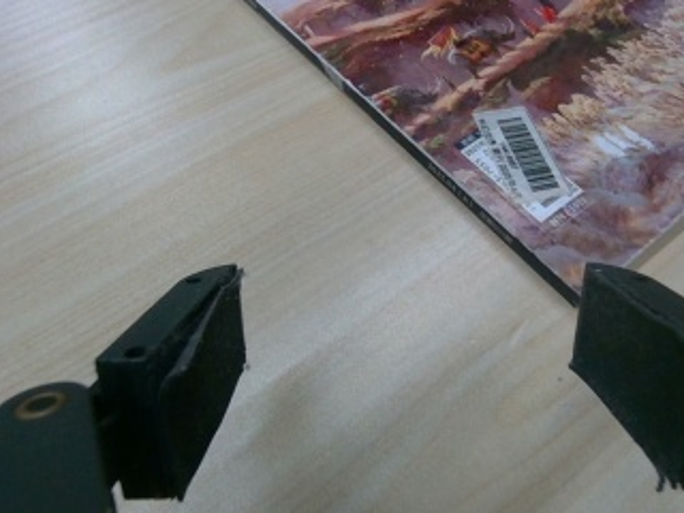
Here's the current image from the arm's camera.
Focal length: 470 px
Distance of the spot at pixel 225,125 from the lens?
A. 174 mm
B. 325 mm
A
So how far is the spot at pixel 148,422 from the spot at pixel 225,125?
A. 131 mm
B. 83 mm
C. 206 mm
A
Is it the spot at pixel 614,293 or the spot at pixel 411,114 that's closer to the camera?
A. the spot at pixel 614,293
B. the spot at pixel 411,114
A
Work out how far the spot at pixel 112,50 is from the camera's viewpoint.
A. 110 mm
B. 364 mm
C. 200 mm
C
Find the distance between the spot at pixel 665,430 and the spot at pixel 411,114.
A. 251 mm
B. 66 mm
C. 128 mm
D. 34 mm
C
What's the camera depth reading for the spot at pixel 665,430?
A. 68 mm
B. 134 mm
A
